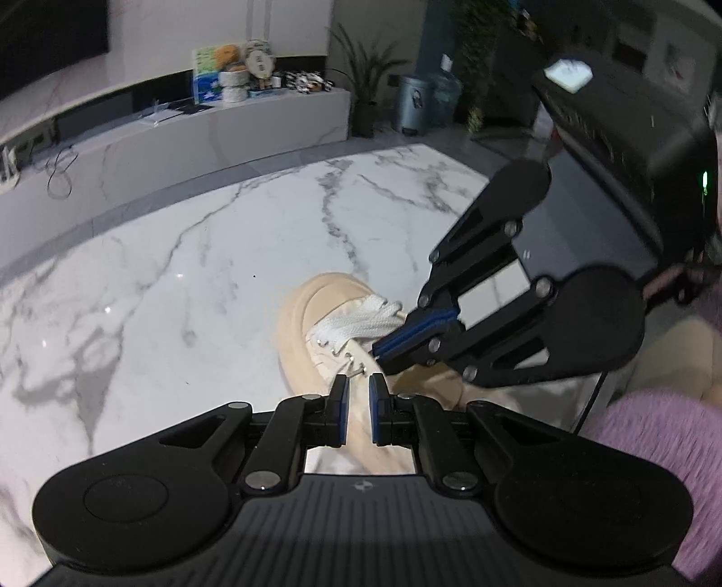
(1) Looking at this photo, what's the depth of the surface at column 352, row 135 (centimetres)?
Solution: approx. 188.8 centimetres
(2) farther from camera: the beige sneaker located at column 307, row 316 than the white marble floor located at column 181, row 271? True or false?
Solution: false
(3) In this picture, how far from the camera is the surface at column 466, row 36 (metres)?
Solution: approx. 1.912 metres
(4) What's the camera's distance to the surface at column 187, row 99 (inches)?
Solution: approx. 52.3 inches
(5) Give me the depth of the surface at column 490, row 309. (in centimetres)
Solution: approx. 37.9 centimetres
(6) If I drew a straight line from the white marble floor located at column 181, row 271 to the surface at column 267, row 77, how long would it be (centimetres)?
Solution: approx. 151.4 centimetres
